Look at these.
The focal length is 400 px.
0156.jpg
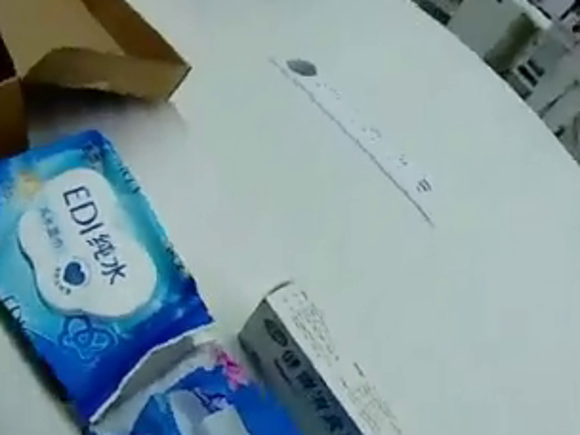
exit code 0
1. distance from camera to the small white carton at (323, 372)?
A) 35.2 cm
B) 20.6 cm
B)
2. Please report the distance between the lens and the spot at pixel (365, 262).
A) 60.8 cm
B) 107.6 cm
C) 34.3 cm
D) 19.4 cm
C)
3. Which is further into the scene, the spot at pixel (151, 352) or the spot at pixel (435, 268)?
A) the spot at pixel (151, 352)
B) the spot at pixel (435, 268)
B)
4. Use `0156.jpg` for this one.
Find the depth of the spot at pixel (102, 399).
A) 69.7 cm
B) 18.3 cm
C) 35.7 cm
B)
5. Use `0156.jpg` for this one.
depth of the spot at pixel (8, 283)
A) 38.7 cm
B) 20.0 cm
B)
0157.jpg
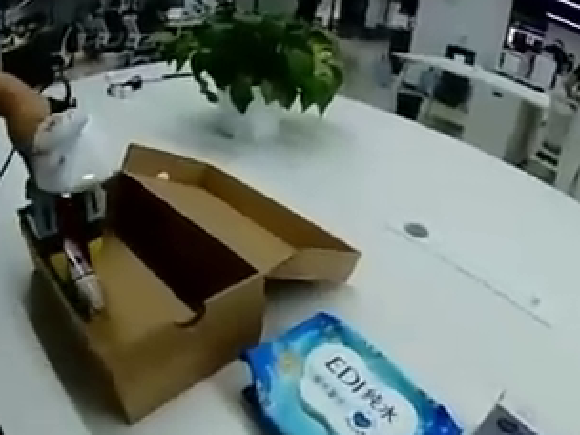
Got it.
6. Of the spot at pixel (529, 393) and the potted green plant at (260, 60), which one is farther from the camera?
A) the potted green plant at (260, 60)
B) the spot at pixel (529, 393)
A)
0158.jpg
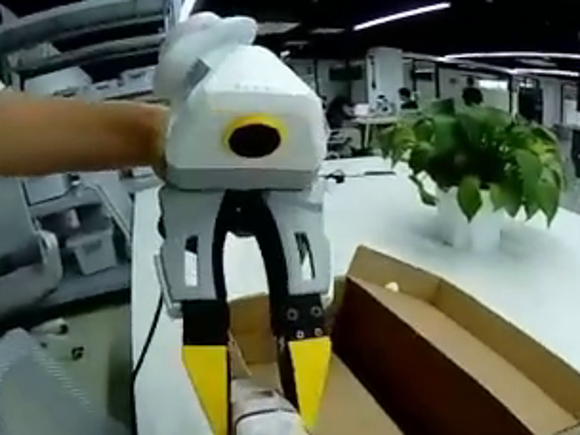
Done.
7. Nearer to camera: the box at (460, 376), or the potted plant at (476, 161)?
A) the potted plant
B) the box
B)
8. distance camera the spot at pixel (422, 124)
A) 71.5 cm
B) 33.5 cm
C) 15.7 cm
A)
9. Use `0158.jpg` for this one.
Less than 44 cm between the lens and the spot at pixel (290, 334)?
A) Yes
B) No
A)
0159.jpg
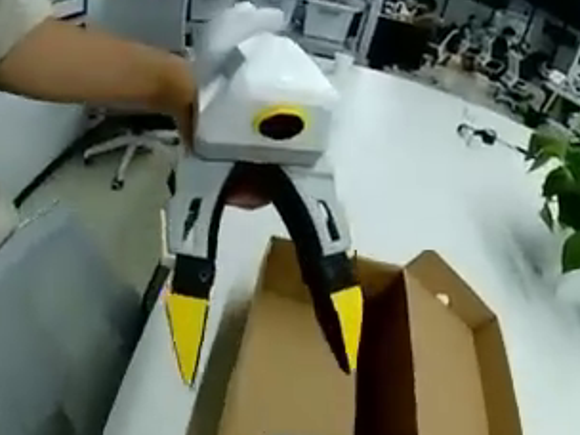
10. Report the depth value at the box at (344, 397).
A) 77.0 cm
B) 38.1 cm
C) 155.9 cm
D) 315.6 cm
B)
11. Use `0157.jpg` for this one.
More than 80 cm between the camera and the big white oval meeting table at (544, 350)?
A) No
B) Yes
A)
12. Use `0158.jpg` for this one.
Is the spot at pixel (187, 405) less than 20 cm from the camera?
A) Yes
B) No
B)
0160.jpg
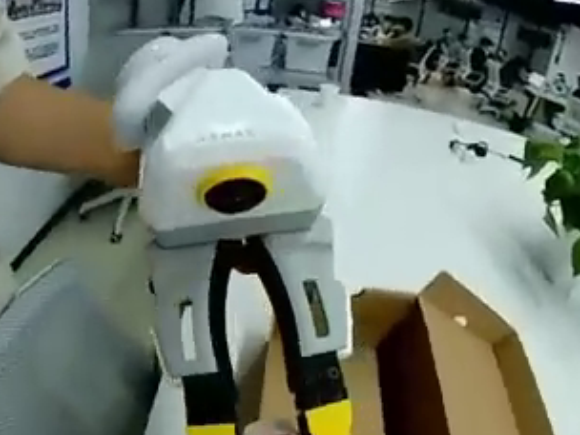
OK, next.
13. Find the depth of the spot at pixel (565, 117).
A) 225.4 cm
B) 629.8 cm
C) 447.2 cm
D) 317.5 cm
C)
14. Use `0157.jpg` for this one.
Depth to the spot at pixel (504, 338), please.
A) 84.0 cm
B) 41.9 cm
B)
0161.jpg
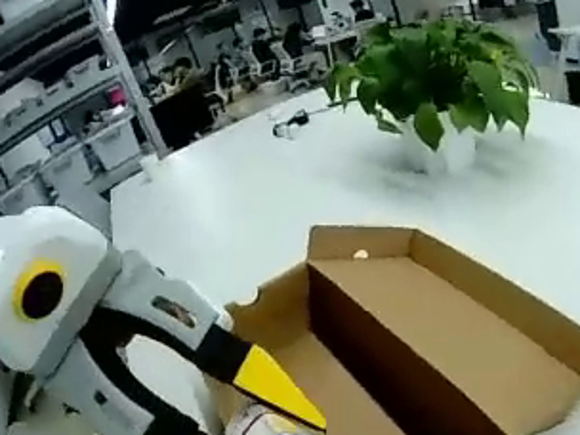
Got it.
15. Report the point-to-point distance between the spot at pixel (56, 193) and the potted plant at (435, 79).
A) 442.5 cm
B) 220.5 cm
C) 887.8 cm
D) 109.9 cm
B)
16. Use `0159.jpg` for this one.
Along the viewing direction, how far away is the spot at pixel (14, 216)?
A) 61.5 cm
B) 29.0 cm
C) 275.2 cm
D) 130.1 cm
B)
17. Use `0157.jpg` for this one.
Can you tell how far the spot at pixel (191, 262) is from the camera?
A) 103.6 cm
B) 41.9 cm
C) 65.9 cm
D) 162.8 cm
B)
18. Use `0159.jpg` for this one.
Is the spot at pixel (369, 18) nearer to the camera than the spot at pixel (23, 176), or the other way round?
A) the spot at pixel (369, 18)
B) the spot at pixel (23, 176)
B)
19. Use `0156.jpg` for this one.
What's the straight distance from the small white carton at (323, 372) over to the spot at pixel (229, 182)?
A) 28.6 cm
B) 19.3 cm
B)
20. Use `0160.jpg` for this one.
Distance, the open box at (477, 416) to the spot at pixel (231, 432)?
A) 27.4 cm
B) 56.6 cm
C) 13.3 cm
A)
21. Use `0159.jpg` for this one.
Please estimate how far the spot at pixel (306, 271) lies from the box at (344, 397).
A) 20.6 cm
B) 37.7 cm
A)
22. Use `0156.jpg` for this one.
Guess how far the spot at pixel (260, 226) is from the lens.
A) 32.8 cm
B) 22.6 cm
A)
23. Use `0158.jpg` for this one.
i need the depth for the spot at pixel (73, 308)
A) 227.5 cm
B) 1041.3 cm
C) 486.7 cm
A)
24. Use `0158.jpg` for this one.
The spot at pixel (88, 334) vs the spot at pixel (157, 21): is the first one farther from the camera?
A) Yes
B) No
B)
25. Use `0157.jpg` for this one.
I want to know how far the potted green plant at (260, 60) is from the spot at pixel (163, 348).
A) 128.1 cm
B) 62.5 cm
B)
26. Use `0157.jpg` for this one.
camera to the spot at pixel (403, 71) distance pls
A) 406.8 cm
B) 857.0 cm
A)
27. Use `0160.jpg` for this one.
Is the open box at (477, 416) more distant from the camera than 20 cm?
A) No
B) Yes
B)
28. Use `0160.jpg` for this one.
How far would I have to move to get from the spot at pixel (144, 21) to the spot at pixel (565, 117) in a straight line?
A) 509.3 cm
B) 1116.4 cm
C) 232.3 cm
A)
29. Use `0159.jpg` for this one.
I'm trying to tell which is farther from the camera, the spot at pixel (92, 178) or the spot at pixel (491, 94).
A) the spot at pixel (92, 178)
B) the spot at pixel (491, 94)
B)
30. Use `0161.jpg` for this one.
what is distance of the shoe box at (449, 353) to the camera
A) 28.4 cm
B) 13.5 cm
A)
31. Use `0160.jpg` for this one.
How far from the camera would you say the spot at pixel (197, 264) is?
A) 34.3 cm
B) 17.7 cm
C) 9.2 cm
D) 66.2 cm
B)
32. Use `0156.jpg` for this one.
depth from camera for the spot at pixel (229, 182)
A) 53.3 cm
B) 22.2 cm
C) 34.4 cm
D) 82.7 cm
C)
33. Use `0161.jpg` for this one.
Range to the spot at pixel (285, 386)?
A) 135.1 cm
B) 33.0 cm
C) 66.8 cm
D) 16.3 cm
D)
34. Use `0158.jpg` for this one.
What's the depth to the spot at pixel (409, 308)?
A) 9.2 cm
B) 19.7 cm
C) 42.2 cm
C)
